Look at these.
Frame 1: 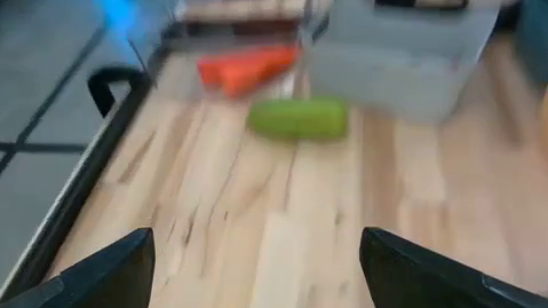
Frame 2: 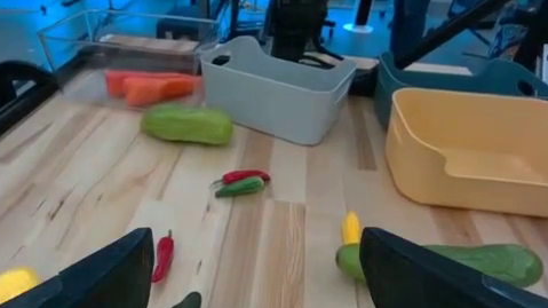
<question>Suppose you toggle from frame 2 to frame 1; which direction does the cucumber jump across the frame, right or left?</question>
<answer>right</answer>
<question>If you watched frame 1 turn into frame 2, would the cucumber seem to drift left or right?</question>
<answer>left</answer>
